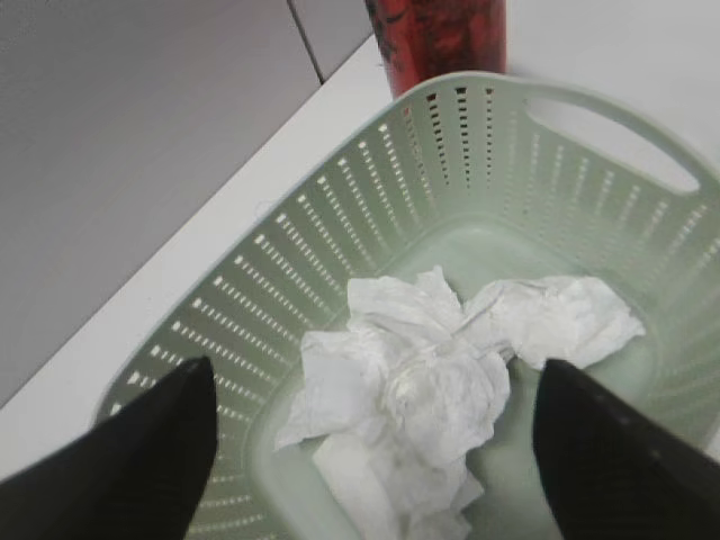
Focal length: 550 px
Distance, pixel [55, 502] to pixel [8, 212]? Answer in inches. Approximately 14.9 inches
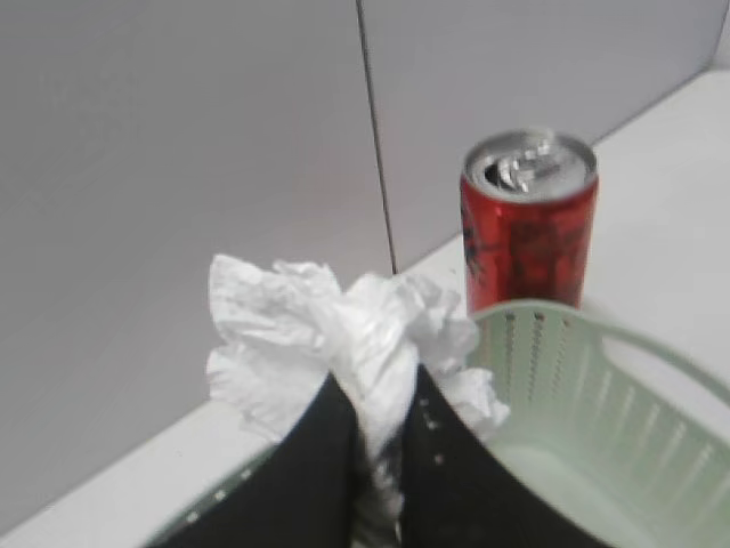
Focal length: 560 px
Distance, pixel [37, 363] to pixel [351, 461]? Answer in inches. Approximately 11.4 inches
